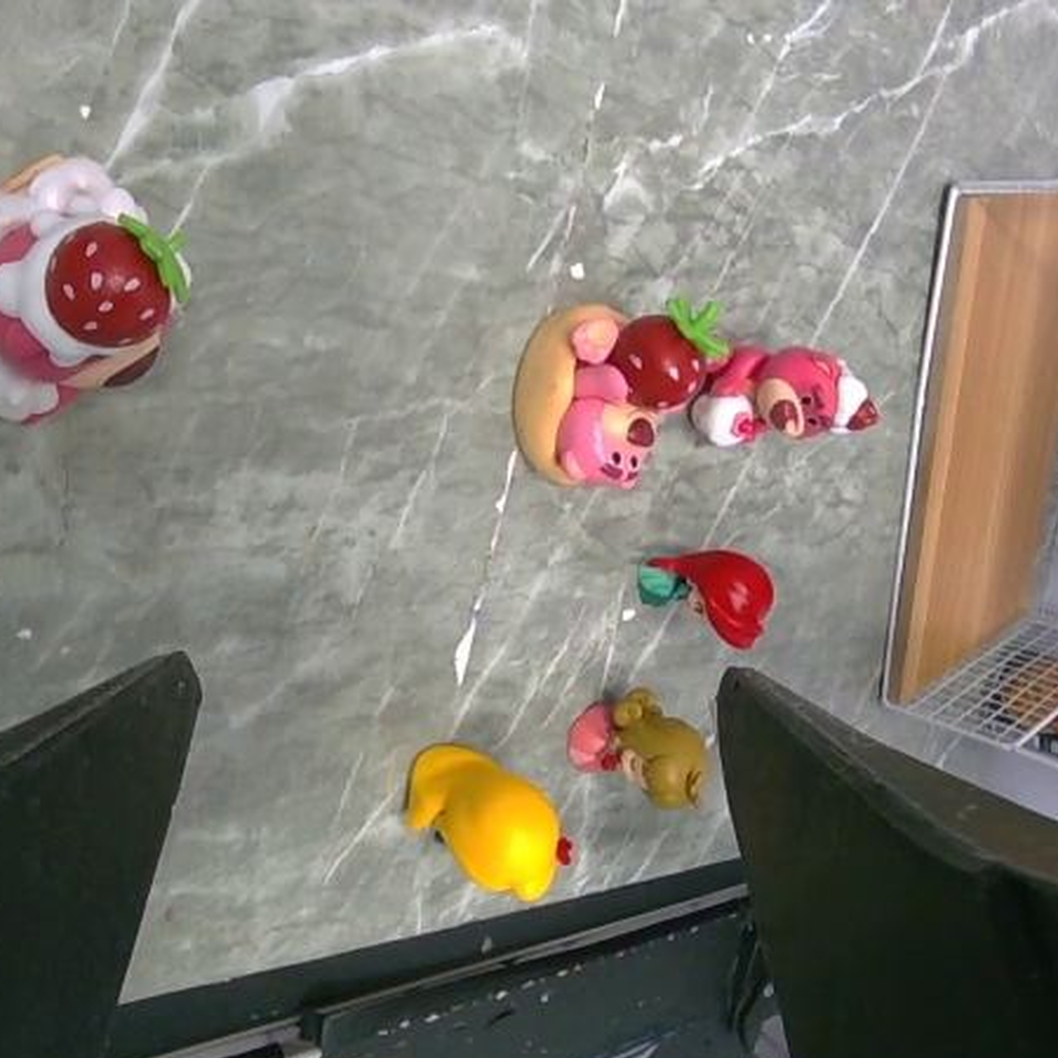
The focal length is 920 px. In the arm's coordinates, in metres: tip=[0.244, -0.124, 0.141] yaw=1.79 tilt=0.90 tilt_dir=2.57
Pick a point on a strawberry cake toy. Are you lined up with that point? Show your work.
Strawberry cake toy: at (57, 295)
Spot straight below the gripper: (139, 526)
Offset right in the picture ≈ -0.035 m
Offset up in the picture ≈ 0.060 m
Picture right, in the arm's axes = (cos(yaw), sin(yaw)) = (cos(1.79), sin(1.79)) = (-0.217, 0.976)
Picture up, in the arm's axes = (-sin(yaw), cos(yaw)) = (-0.976, -0.217)
Move = offset right × picture right + offset up × picture up = -0.035 × (-0.217, 0.976) + 0.060 × (-0.976, -0.217) = (-0.051, -0.047) m
New position = tip + move = (0.244, -0.124) + (-0.051, -0.047) = (0.193, -0.171) m
Length of the move = √((-0.051)² + (-0.047)²) = 0.069 m
Lined up (within 0.02 m)? 0.069 ≥ 0.02, so no
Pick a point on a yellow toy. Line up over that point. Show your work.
Yellow toy: at (492, 817)
Spot straight below the gripper: (139, 526)
Offset right in the picture ≈ 0.091 m
Offset up in the picture ≈ -0.104 m
Picture right, in the arm's axes = (cos(yaw), sin(yaw)) = (cos(1.79), sin(1.79)) = (-0.217, 0.976)
Picture up, in the arm's axes = (-sin(yaw), cos(yaw)) = (-0.976, -0.217)
Move = offset right × picture right + offset up × picture up = 0.091 × (-0.217, 0.976) + (-0.104) × (-0.976, -0.217) = (0.082, 0.111) m
New position = tip + move = (0.244, -0.124) + (0.082, 0.111) = (0.326, -0.013) m
Length of the move = √(0.082² + 0.111²) = 0.138 m
Lined up before moving (within 0.02 m)? 0.138 ≥ 0.02, so no
